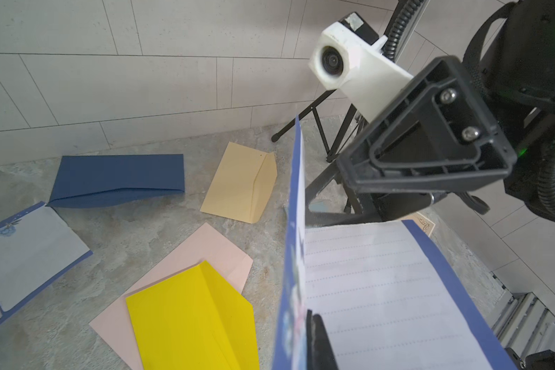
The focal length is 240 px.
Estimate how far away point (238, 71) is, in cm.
56.4
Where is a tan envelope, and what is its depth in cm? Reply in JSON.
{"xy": [239, 183], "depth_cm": 55.7}
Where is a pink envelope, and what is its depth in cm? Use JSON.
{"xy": [198, 253], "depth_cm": 43.8}
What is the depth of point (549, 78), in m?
0.140
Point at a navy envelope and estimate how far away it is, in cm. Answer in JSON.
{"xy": [119, 178], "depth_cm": 47.5}
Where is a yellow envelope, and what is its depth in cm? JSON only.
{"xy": [191, 332], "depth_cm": 36.5}
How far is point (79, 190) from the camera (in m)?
0.440
